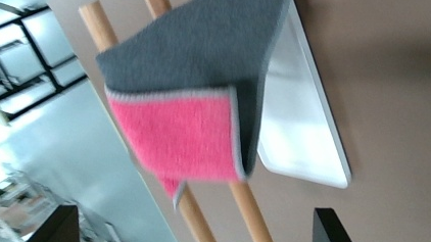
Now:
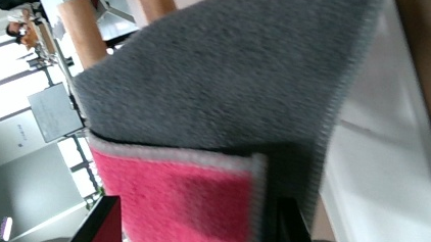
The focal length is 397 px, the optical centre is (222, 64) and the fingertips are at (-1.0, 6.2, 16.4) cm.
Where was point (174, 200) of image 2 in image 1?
[180, 122]
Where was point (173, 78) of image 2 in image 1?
[178, 48]
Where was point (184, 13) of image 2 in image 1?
[184, 9]
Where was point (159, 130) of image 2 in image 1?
[168, 80]
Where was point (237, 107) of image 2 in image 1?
[215, 61]
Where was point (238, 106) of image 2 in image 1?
[216, 60]
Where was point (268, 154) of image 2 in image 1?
[235, 84]
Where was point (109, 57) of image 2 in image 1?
[133, 39]
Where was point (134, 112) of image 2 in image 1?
[150, 72]
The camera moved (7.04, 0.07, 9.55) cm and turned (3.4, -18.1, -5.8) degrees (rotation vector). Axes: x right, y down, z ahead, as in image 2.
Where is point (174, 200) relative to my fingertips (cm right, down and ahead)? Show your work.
Same point in image 1: (180, 122)
Lens distortion: small
Corrected for the turn = (180, 122) rotated by (-3.4, 18.1, 5.8) degrees = (300, 149)
Disparity in x = 300 − 174 = 126 px
Pixels from centre = 300 − 222 = 78 px
Depth = (focal length × move right − pixels from centre × move ahead) ÷ disparity = (397 × 7.04 − 78 × 9.55) ÷ 126 = (2794.88 − 744.9) ÷ 126 = 2049.98 ÷ 126 = 16.3 cm
Right of the camera = (x − centre x) × depth ÷ focal length = (174 − 222) × 16.3 ÷ 397 = -2.0 cm
Down from the camera = (y − centre y) × depth ÷ focal length = (200 − 64) × 16.3 ÷ 397 = 5.6 cm
From the fingertips = (right, down, depth) − fingertips = (-2.0, 5.6, 16.3) − (-1.0, 6.2, 16.4) = (-1.0, -0.6, -0.1) cm
Between the fingers? yes
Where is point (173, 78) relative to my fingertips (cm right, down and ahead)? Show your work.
Same point in image 1: (178, 48)
Lens distortion: small
Corrected for the turn = (178, 48) rotated by (-3.4, 18.1, 5.8) degrees = (305, 74)
Disparity in x = 305 − 173 = 132 px
Pixels from centre = 305 − 222 = 83 px
Depth = (focal length × move right − pixels from centre × move ahead) ÷ disparity = (397 × 7.04 − 83 × 9.55) ÷ 132 = (2794.88 − 792.65) ÷ 132 = 2002.23 ÷ 132 = 15.2 cm
Right of the camera = (x − centre x) × depth ÷ focal length = (173 − 222) × 15.2 ÷ 397 = -1.9 cm
Down from the camera = (y − centre y) × depth ÷ focal length = (78 − 64) × 15.2 ÷ 397 = 0.5 cm
From the fingertips = (right, down, depth) − fingertips = (-1.9, 0.5, 15.2) − (-1.0, 6.2, 16.4) = (-0.9, -5.7, -1.2) cm
Between the fingers? no
